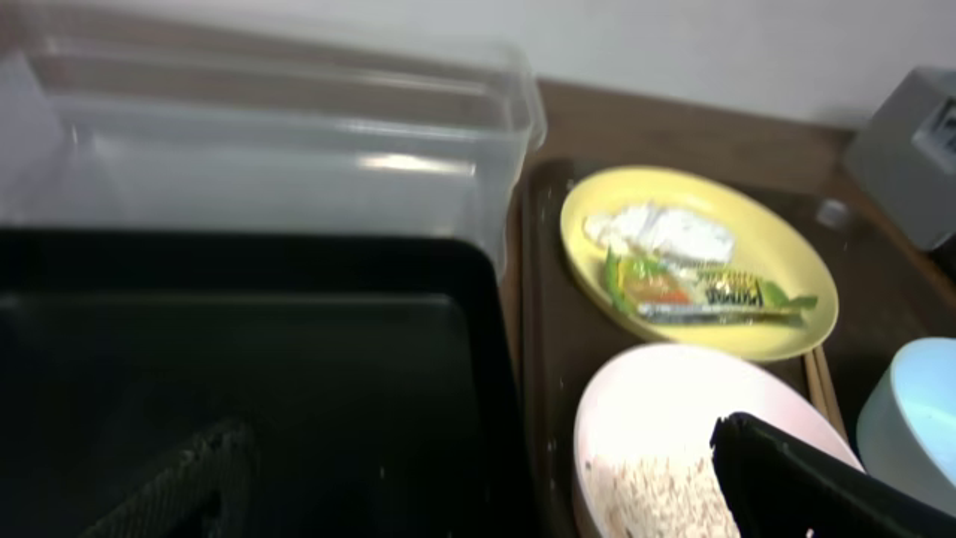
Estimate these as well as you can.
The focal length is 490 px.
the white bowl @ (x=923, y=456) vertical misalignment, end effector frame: Down 4 inches
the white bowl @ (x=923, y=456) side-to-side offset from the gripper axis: Right 8 inches
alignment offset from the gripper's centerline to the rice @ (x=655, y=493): Right 3 inches, down 5 inches
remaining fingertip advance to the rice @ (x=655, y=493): 3 inches
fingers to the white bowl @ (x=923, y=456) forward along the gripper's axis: 3 inches
